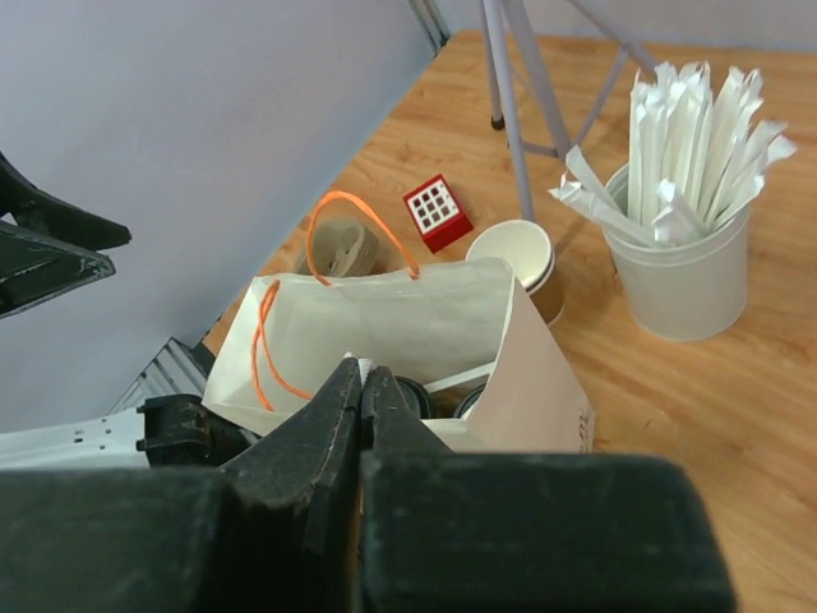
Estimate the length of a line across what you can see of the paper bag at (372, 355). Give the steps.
True size ≈ 25.7 cm
Edge pixels: (217, 355), (563, 355)
Apparent size = 563 − 217 = 346 px
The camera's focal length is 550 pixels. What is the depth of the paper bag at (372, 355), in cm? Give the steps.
Depth = focal length × true size / apparent size = 550 × 25.7 / 346 = 40.9 cm
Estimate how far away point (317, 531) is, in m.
0.064
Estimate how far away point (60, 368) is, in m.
0.833
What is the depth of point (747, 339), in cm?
49.2
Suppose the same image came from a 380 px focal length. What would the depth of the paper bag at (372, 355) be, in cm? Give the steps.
Depth = focal length × true size / apparent size = 380 × 25.7 / 346 = 28.2 cm
